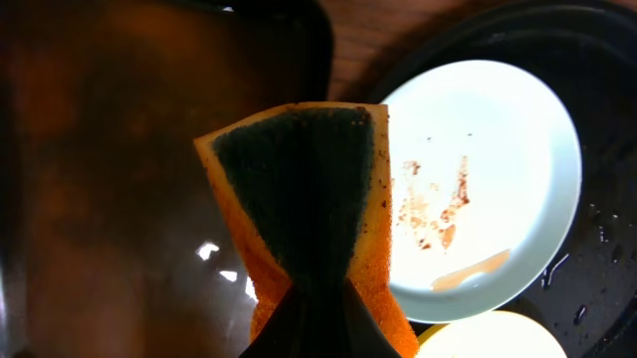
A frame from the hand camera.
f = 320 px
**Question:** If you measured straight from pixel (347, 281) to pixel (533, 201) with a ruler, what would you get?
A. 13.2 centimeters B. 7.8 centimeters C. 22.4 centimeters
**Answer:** C. 22.4 centimeters

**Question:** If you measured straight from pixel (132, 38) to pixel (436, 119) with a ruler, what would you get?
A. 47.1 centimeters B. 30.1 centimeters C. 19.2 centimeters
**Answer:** C. 19.2 centimeters

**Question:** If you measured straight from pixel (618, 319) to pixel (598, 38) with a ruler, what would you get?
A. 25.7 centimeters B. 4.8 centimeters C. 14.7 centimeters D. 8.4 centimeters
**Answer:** A. 25.7 centimeters

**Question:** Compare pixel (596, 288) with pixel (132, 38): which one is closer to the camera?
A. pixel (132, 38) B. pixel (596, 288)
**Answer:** A. pixel (132, 38)

